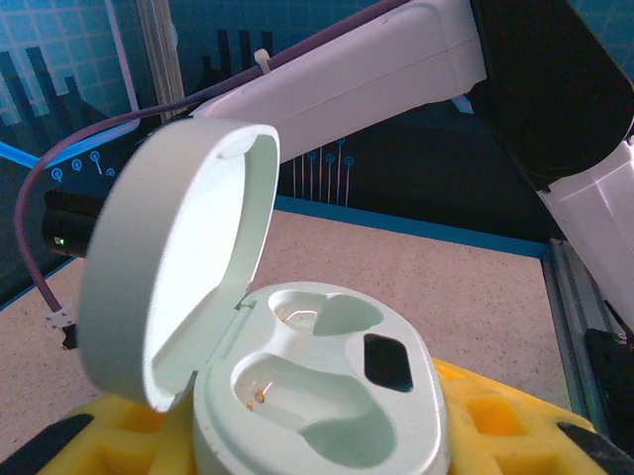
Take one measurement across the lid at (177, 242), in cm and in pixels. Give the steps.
Real size ≈ 3.9 cm
Endpoints: (122, 396), (221, 120)
Size in the image = √((221 − 122)² + (396 − 120)²) = 293 px
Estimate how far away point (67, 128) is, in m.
0.584
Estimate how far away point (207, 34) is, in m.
0.672
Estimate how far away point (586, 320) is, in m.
0.496
